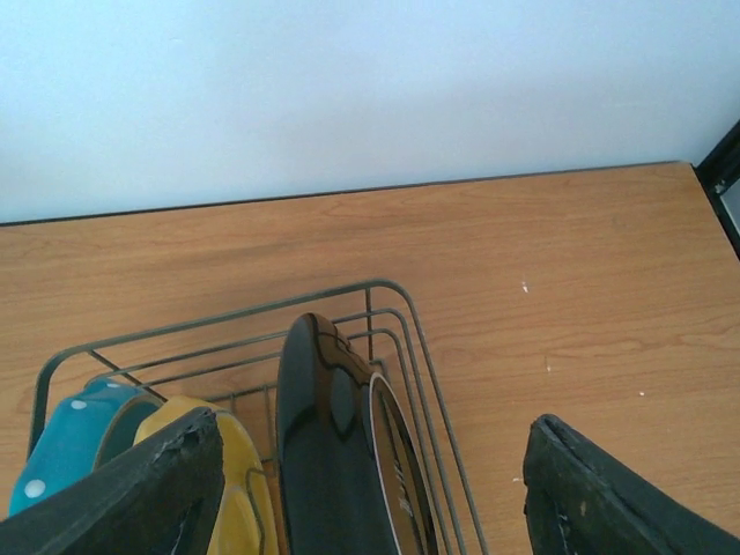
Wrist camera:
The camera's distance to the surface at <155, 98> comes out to 37.7 cm.
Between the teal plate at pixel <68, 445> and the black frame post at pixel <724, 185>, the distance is 63.0 cm.
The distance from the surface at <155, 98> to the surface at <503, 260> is 34.6 cm.
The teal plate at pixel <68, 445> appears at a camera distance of 21.2 cm.
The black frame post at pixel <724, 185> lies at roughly 49.3 cm from the camera.
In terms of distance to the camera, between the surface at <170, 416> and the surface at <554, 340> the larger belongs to the surface at <554, 340>.
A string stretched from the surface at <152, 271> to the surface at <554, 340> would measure 40.0 cm.
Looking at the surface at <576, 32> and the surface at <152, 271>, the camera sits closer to the surface at <576, 32>.
